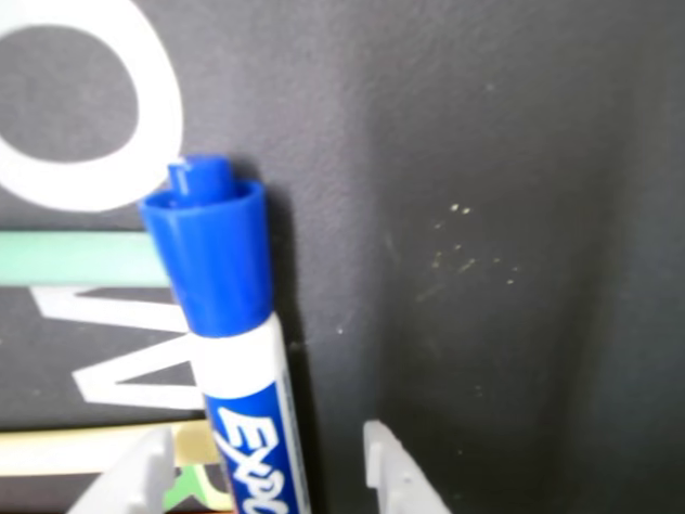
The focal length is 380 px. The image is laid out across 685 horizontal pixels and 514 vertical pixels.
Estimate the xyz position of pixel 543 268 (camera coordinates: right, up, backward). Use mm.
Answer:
(42, -2, -78)

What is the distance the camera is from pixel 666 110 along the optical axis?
0.07 meters

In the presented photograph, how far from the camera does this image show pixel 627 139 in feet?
0.23

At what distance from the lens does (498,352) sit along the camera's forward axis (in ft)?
0.28

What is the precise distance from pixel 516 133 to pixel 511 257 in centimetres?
2.4

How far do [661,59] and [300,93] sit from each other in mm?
62

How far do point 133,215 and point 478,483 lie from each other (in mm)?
110

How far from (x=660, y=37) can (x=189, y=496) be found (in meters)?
0.14

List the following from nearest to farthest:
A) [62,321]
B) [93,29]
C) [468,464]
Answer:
[93,29], [62,321], [468,464]

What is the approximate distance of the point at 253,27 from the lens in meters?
0.06

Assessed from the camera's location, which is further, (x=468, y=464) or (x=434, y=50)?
(x=468, y=464)

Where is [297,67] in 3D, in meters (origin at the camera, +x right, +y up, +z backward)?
(-0.007, 0.030, -0.061)

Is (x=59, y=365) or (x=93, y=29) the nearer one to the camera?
(x=93, y=29)

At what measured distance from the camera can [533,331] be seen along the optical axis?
8.5 centimetres

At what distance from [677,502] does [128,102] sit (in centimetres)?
18.7

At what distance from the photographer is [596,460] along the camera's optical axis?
0.10m

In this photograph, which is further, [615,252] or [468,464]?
[468,464]

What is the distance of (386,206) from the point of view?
0.233 feet

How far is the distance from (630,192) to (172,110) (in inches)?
3.33

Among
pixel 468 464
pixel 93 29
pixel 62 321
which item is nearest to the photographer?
pixel 93 29

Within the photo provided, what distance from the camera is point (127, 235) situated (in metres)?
0.07

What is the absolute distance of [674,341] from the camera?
8.8 cm

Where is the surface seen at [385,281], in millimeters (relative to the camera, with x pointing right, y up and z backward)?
(9, -5, -77)
